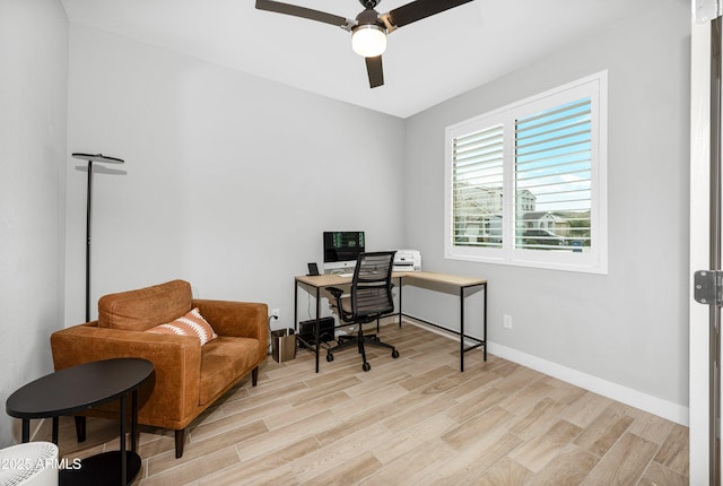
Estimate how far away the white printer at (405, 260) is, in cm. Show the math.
Edges: (393, 260), (421, 260)
True span ≈ 33.4 cm
Span in pixels = 421 - 393 = 28 px
Focal length ≈ 310 px
Distance = focal length × true span / span in pixels = 310 × 33.4 / 28 = 369.8 cm
